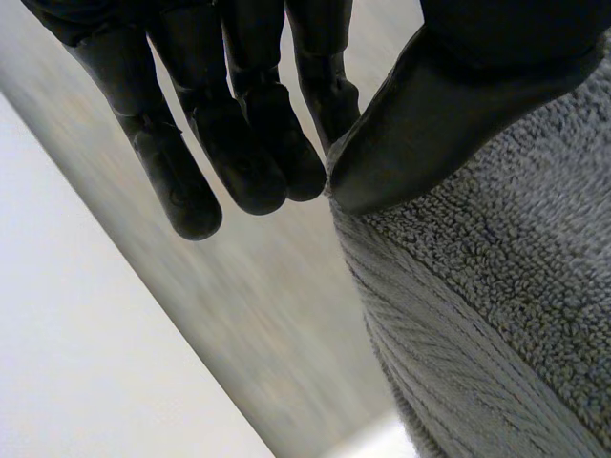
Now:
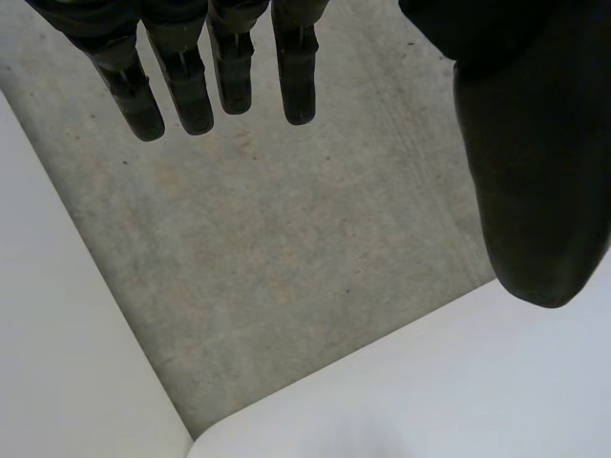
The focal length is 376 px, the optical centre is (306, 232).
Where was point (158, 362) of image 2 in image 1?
[243, 400]
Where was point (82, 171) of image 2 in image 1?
[122, 193]
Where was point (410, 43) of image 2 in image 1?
out of view
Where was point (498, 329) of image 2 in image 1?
out of view
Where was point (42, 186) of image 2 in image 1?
[81, 219]
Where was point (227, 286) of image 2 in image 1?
[310, 302]
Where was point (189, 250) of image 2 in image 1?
[258, 266]
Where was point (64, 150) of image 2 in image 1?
[98, 173]
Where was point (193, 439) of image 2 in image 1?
out of view
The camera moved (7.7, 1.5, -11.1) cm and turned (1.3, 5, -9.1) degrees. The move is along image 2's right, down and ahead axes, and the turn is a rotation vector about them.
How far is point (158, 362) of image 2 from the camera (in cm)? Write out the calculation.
In image 1: (243, 400)
Lens distortion: small
With the camera's turn undone = (243, 400) rotated by (-1.3, -5, 9.1) degrees = (180, 399)
Shift in y = 399 - 362 = 37 px
Pixels from centre = 399 - 232 = 167 px
Depth = (focal length * move down - pixels from centre * move ahead) / shift = (376 * 1.5 - 167 * (-11.1)) / 37 = (564 - (-1853.7)) / 37 = 2417.7 / 37 = 65.3 cm
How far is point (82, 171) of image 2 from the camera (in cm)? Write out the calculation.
In image 1: (122, 193)
Lens distortion: small
With the camera's turn undone = (122, 193) rotated by (-1.3, -5, 9.1) degrees = (89, 167)
Shift in x = 89 - 82 = 7 px, too small to triangulate
Depth ~ 62.1 cm
